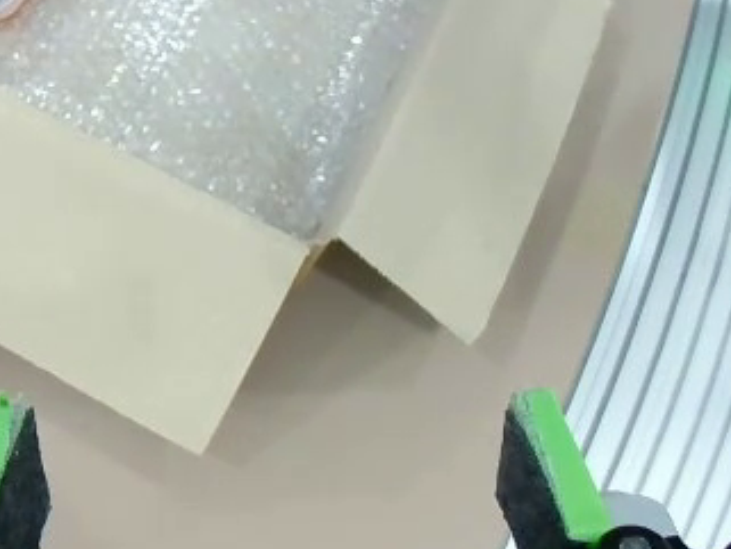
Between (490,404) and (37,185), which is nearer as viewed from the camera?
(37,185)

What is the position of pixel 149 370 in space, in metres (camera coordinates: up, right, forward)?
(-0.049, -0.106, 0.398)

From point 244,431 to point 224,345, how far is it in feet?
0.263

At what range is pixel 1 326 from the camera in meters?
0.399

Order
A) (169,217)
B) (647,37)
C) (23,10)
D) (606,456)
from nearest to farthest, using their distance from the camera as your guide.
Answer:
(169,217) < (23,10) < (647,37) < (606,456)

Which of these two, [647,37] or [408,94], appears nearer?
[408,94]

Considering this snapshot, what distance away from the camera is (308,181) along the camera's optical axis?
46.4cm

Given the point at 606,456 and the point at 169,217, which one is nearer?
the point at 169,217

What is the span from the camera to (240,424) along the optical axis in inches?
17.64

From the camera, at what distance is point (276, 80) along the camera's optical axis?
18.72 inches

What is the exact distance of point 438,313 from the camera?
1.361 feet

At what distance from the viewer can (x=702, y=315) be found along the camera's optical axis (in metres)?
0.675

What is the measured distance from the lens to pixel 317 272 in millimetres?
470

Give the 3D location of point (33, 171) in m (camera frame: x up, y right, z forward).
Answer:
(0.047, -0.156, 0.365)

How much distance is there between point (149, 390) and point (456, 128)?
7.95 inches

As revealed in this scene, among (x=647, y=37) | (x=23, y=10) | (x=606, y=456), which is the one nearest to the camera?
(x=23, y=10)

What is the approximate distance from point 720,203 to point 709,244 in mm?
42

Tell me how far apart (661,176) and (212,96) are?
41.6cm

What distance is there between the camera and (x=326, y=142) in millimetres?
470

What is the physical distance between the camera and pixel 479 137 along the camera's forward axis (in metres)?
0.418

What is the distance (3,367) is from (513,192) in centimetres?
29.8

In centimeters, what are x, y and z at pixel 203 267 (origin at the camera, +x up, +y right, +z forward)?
(0.3, -7.4, 37.5)

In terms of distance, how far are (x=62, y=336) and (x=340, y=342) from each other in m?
0.154
